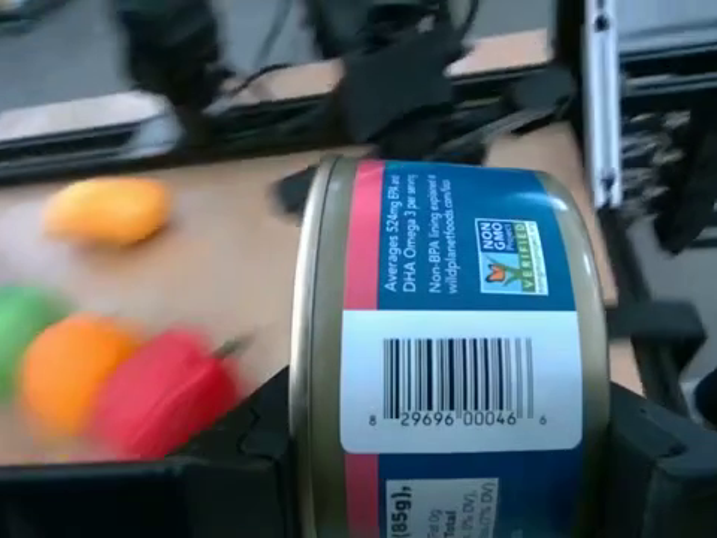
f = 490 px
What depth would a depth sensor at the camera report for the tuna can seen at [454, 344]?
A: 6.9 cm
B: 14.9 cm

A

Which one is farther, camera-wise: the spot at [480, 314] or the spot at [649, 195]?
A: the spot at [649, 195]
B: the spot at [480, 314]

A

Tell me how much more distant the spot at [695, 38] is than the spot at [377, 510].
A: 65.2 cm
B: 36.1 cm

B

